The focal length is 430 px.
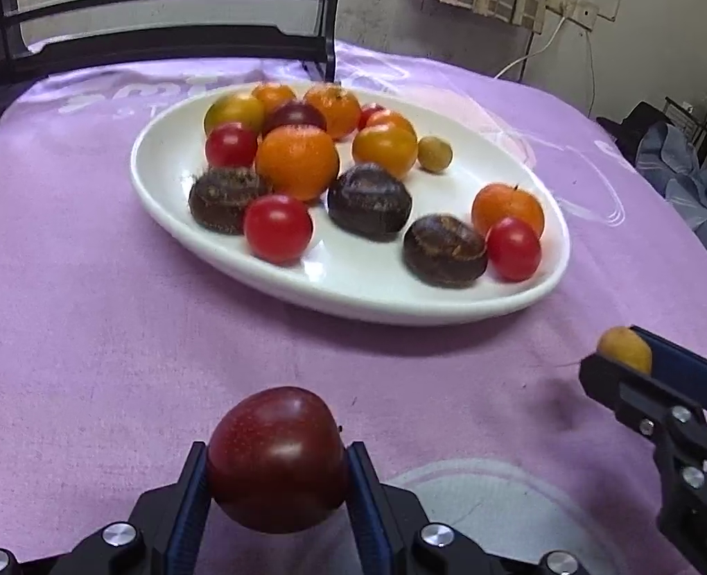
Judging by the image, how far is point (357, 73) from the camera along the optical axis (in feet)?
1.46

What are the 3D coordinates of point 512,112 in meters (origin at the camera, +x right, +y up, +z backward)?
(0.194, 0.210, -0.454)

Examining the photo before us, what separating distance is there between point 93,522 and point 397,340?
13.9cm

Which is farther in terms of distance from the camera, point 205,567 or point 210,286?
point 210,286

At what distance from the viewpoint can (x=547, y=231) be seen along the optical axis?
0.779 feet

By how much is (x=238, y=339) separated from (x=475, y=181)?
0.21 meters

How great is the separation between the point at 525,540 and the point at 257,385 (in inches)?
4.72

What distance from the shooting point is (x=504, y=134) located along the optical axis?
39.0 cm

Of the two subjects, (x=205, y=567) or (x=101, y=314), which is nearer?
(x=205, y=567)

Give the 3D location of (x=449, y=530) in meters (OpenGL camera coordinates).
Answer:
(0.022, -0.048, -0.076)

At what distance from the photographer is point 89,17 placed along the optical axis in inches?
28.78

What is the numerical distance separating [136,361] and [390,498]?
0.11 metres

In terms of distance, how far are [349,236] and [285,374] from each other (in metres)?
0.09

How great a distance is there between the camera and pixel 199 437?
0.13m

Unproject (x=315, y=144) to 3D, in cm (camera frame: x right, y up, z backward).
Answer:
(-1.8, 7.5, -21.6)

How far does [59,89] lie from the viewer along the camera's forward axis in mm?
342

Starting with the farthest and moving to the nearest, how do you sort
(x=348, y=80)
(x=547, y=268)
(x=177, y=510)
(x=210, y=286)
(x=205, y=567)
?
(x=348, y=80), (x=547, y=268), (x=210, y=286), (x=205, y=567), (x=177, y=510)

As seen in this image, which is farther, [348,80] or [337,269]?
[348,80]

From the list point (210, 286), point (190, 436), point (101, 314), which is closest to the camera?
point (190, 436)

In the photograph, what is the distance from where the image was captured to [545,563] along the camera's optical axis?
65mm

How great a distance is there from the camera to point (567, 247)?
8.36 inches

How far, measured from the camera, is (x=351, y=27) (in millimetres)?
920

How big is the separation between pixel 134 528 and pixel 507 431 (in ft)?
0.48
